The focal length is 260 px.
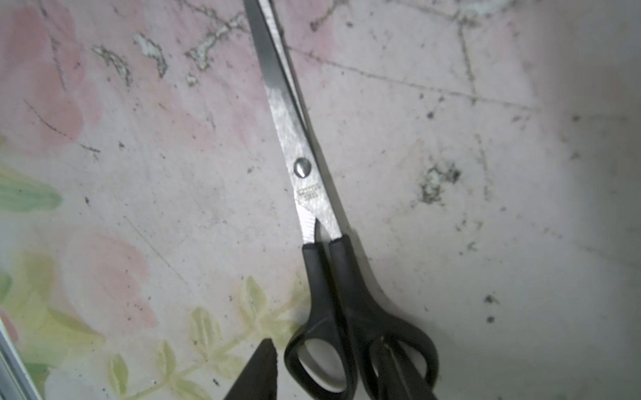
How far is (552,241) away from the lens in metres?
0.074

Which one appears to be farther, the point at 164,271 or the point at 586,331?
the point at 164,271

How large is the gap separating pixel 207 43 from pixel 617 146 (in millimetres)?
123

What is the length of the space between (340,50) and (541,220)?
7.4cm

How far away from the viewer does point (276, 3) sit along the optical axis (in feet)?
0.271

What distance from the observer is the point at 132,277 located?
127 mm

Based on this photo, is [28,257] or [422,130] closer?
[422,130]

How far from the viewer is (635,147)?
6.5 cm

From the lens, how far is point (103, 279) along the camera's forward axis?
133 millimetres

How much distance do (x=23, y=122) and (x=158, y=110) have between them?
0.266ft

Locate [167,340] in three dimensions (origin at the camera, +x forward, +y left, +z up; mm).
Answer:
(130, 75, -64)

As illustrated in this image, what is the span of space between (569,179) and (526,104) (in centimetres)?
2.2

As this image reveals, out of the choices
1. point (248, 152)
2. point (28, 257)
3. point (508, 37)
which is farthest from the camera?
point (28, 257)

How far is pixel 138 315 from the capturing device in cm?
13.2

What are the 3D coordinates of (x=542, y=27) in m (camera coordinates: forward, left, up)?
(0.065, -0.056, 0.040)

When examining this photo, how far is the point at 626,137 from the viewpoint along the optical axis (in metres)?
0.065

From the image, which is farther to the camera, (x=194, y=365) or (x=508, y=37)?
(x=194, y=365)

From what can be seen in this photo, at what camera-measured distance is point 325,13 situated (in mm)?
79

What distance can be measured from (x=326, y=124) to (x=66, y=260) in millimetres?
153

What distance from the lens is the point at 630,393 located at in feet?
0.249

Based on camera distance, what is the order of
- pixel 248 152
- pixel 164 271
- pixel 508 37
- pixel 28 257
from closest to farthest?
pixel 508 37 < pixel 248 152 < pixel 164 271 < pixel 28 257

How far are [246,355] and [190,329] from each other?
0.030 meters

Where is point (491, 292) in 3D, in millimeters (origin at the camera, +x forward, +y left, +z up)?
(81, -54, -27)
